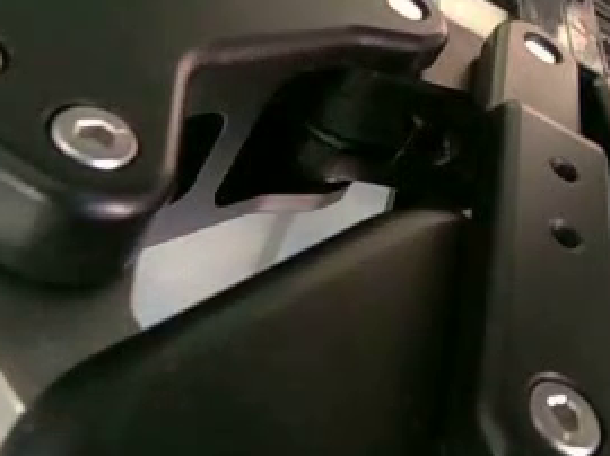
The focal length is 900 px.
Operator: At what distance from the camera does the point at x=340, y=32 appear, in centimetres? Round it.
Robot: about 10 centimetres
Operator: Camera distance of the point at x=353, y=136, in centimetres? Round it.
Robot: about 12 centimetres
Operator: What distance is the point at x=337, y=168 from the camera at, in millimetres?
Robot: about 118 millimetres
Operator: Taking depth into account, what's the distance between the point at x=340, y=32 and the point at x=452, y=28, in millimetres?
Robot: about 27 millimetres
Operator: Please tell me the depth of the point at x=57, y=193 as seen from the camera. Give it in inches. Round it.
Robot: about 3 inches
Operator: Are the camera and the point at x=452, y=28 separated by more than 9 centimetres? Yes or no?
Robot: yes
